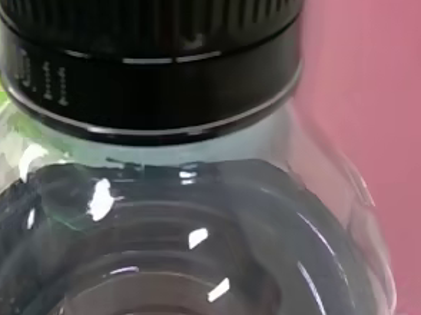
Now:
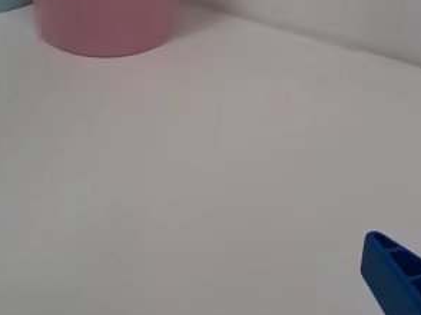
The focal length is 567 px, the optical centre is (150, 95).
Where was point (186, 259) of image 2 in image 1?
out of view
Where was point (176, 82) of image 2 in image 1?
out of view
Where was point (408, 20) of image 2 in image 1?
out of view
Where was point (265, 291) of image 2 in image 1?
out of view
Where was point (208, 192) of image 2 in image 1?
out of view
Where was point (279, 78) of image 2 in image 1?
out of view
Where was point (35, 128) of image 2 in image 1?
out of view
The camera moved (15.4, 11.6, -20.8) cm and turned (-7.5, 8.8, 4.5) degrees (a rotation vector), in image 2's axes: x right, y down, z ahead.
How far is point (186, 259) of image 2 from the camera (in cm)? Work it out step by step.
Same point in image 1: out of view, so can't triangulate
Depth by eye ≈ 34.7 cm
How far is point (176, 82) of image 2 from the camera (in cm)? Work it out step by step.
Same point in image 1: out of view, so can't triangulate
Depth by eye ≈ 51.1 cm
